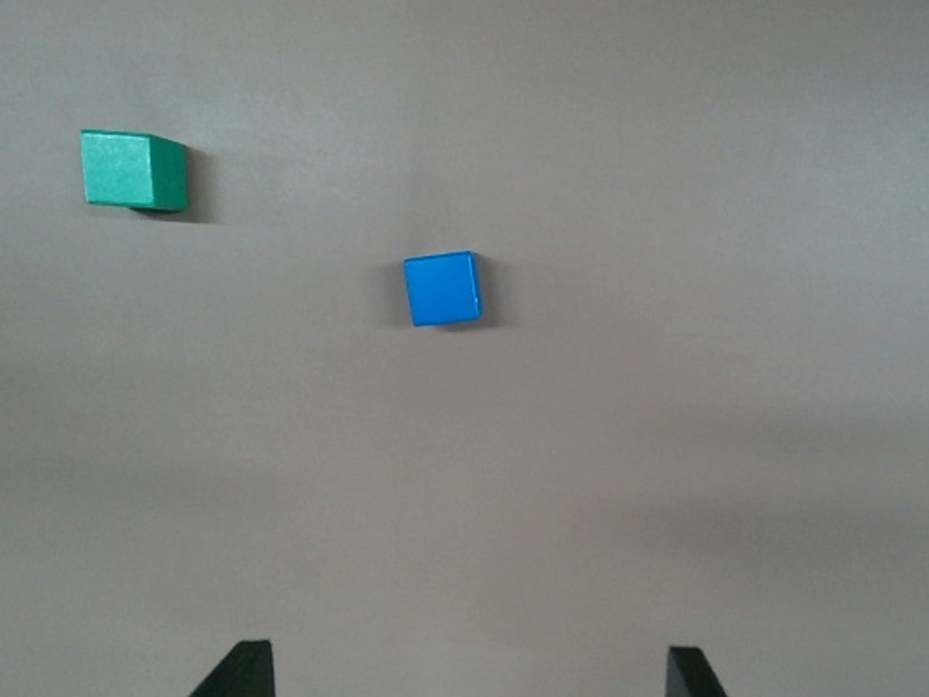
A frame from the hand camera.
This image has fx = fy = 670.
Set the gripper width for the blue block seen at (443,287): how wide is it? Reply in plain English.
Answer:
About 54 mm, judging by the image.
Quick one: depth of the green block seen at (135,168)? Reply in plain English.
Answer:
Maybe 464 mm.
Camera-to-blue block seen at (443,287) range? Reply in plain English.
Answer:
It's about 488 mm away.
